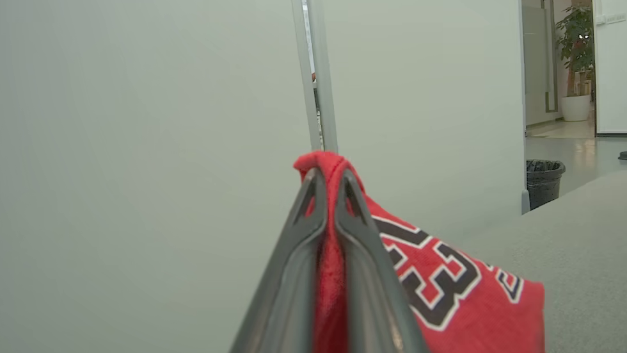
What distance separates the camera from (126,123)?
59.8 cm

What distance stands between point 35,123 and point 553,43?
5.537 m

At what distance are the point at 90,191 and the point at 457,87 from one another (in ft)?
3.526

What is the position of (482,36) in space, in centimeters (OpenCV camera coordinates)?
(61.4, -50.5, 109.0)

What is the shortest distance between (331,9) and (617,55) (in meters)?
3.953

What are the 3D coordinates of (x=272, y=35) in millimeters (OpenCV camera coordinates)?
(-95, -333, 727)

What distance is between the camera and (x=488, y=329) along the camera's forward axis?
0.085 metres

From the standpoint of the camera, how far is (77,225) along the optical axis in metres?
0.575

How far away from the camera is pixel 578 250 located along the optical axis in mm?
546

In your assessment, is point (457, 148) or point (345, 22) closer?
point (345, 22)

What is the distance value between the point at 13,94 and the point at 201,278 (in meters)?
0.482

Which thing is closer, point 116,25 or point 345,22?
point 116,25

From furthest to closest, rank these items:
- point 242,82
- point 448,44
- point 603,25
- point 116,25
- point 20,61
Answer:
point 603,25 → point 448,44 → point 242,82 → point 116,25 → point 20,61

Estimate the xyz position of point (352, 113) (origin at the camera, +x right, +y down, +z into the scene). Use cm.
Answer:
(11.0, -17.5, 85.7)

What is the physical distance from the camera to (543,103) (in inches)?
167.05

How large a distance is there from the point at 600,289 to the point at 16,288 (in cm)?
94.1

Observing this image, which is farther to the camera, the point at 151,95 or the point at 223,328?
the point at 223,328

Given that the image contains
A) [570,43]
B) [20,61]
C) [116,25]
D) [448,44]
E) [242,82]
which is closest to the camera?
[20,61]

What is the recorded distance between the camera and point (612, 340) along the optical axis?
1.196 ft

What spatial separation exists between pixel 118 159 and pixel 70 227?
0.145 meters

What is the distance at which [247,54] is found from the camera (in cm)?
70.2

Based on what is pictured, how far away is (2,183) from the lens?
51.3 centimetres

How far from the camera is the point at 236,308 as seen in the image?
74.5 cm
